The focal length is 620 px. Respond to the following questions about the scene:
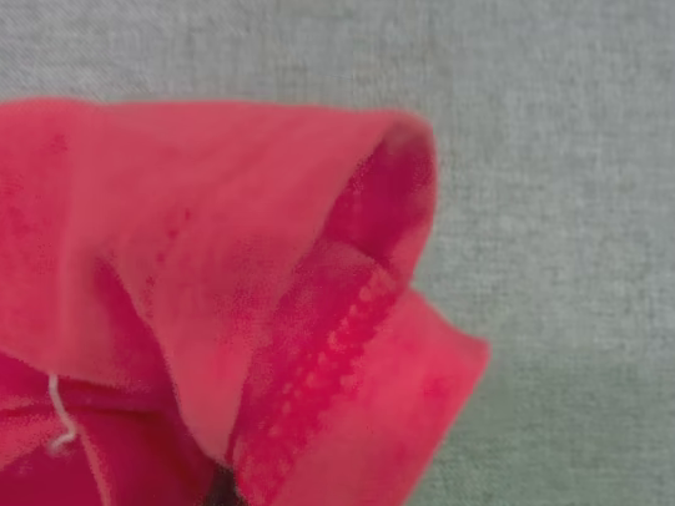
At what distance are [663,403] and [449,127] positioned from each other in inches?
3.41

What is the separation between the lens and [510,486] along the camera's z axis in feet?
0.478

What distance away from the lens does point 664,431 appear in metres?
0.154

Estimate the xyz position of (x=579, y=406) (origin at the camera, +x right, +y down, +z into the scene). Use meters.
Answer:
(0.059, 0.038, 0.153)

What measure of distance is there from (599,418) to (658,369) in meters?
0.019

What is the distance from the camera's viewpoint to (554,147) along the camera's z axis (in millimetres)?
169

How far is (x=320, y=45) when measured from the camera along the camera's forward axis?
0.169 m

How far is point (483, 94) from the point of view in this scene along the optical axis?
0.560 ft

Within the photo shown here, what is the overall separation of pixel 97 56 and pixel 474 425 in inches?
5.29

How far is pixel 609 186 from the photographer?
16.7 cm

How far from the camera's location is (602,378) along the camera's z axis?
155 mm

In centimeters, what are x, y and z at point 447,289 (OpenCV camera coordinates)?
(2.7, 1.0, 15.6)

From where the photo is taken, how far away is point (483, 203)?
0.163 meters

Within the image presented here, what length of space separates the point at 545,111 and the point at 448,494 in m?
0.101

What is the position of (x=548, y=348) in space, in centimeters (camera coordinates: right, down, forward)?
(5.2, 2.4, 15.5)

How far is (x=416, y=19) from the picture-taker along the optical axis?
6.88 inches

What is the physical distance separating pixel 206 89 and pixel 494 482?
0.400ft
